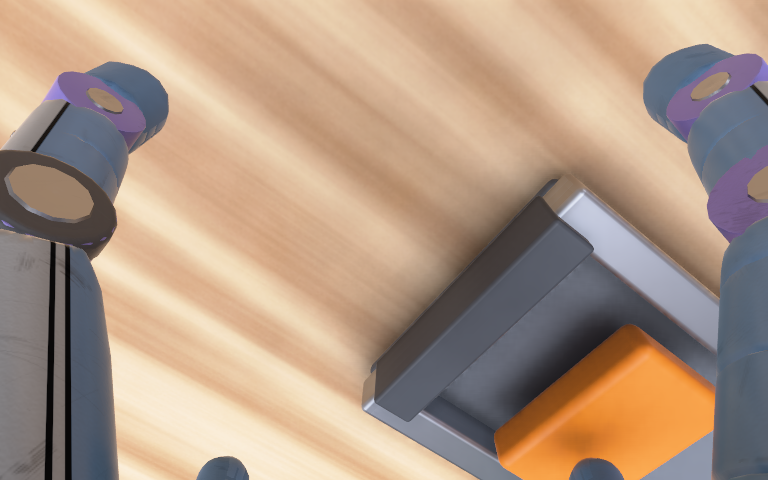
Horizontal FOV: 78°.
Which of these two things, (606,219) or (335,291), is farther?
(335,291)

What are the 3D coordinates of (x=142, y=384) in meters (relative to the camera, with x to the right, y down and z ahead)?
(-0.138, 0.083, 0.272)

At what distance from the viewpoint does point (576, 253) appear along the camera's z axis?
0.189m

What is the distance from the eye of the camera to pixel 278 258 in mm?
235

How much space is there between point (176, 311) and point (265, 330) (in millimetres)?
47

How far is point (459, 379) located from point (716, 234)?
142 millimetres

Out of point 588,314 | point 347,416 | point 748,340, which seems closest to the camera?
point 748,340

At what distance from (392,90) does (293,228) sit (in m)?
0.079

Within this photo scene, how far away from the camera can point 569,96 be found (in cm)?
19.8

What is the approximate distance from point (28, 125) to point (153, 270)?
0.531ft

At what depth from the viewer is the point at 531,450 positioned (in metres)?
0.217

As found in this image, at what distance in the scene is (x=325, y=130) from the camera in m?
0.207

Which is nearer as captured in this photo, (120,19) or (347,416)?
(120,19)

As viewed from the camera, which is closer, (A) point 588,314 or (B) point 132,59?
(B) point 132,59

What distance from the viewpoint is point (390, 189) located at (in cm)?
21.8

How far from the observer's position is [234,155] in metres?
0.213

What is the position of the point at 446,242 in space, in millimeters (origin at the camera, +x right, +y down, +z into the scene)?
(30, 1, 228)

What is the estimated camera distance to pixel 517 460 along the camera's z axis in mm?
220

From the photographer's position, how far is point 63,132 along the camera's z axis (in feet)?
0.302

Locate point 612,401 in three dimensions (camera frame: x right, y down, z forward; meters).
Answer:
(0.098, 0.069, 0.203)

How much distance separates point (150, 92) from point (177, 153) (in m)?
0.090

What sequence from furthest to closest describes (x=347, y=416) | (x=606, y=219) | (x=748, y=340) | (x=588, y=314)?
(x=347, y=416) → (x=588, y=314) → (x=606, y=219) → (x=748, y=340)

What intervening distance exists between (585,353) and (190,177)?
0.696 ft
